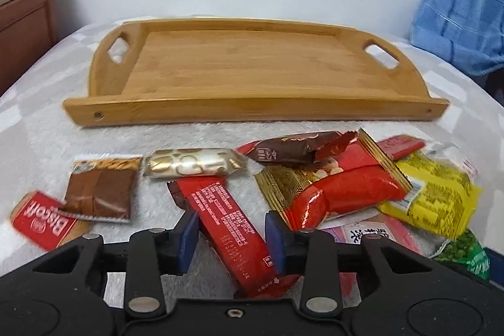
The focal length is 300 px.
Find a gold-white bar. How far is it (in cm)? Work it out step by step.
Position in the image: (191, 164)
Endpoints: (142, 165), (246, 160)
Size in the image = √((246 - 142)² + (165 - 160)²) = 104 px
Actual size ≈ 7.3 cm
Distance = focal length · actual size / size in the image = 300 · 7.3 / 104 = 21.1 cm
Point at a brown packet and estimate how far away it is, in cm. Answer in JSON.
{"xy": [102, 189], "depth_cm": 17.5}
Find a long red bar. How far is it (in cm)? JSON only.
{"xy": [231, 213], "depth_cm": 16.1}
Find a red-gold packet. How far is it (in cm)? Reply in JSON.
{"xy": [342, 193], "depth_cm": 16.6}
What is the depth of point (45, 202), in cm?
17.6
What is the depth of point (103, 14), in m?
0.63
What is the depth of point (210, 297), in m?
0.14
